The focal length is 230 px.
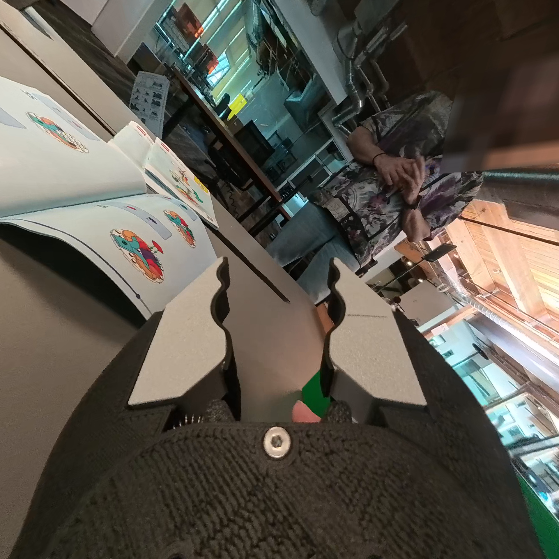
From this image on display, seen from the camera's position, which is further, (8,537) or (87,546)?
(8,537)

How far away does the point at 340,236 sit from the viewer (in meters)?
1.137

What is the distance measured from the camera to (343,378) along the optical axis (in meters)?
0.068

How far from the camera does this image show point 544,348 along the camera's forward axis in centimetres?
444.5

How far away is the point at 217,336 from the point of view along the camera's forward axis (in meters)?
0.080

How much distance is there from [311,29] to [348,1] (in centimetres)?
60.1

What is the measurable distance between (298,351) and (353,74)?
16.658 ft

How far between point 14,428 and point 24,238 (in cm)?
10.1

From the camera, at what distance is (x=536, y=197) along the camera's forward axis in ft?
7.498

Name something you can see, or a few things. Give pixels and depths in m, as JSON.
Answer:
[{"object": "patterned shirt", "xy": [378, 213], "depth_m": 1.034}, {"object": "open instruction booklet", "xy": [90, 187], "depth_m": 0.192}, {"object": "grey table", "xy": [45, 348], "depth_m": 0.107}]

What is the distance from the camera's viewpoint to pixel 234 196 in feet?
11.803

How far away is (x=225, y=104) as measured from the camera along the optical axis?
16.324 ft

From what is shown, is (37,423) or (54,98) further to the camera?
(54,98)

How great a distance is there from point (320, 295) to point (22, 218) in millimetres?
1127

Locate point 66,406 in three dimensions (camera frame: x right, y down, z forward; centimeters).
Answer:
(-9.1, 5.4, 10.0)

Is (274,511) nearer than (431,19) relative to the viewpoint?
Yes

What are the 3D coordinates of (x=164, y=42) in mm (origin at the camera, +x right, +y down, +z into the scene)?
(-2162, -4453, 4404)

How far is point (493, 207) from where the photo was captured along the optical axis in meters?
3.707
